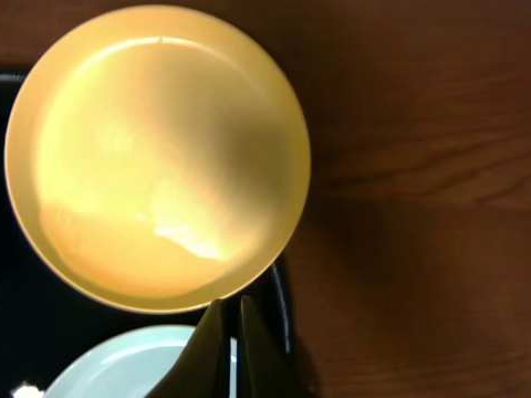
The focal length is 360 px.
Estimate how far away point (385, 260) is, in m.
0.279
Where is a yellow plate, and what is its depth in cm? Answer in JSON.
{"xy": [157, 155], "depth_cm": 24.4}
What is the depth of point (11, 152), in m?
0.224
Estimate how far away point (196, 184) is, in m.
0.247
